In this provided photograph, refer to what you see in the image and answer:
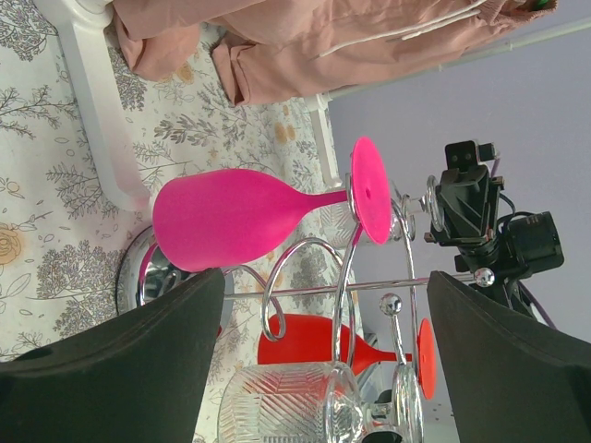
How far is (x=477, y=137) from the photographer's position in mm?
826

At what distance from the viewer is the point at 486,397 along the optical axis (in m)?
0.090

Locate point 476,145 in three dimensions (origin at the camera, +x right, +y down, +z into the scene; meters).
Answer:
(0.237, -0.100, 0.498)

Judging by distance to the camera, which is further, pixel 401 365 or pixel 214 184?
pixel 214 184

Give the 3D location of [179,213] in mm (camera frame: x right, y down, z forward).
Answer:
(-86, -6, 307)

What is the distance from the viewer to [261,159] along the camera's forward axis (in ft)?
2.017

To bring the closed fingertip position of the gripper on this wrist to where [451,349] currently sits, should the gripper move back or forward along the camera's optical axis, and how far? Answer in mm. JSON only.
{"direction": "back", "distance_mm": 31}

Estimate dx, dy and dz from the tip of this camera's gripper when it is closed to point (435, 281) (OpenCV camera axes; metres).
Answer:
(0.038, 0.001, -0.012)

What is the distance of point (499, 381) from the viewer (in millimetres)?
83

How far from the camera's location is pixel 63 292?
32.7cm

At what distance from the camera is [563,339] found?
0.079 m

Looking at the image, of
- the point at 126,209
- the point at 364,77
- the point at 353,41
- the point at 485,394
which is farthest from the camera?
the point at 364,77

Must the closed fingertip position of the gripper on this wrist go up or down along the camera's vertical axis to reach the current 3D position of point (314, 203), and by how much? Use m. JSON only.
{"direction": "up", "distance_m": 0.034}

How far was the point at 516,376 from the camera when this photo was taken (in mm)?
75

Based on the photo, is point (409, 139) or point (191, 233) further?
point (409, 139)

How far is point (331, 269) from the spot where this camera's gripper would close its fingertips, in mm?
651

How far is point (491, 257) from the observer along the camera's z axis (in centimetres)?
49.1

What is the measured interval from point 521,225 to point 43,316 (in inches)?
19.85

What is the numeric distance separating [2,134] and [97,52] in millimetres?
108

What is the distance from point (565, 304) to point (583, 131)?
0.357m

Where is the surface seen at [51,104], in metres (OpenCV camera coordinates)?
(-0.197, -0.095, 0.339)

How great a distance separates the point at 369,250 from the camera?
962 mm

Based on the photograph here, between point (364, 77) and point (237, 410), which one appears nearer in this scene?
point (237, 410)

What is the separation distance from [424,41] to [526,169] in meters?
0.426

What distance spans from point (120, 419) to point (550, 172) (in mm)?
899

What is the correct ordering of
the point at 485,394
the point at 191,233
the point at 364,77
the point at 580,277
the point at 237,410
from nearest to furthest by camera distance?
the point at 485,394
the point at 237,410
the point at 191,233
the point at 364,77
the point at 580,277

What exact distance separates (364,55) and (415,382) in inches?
18.49
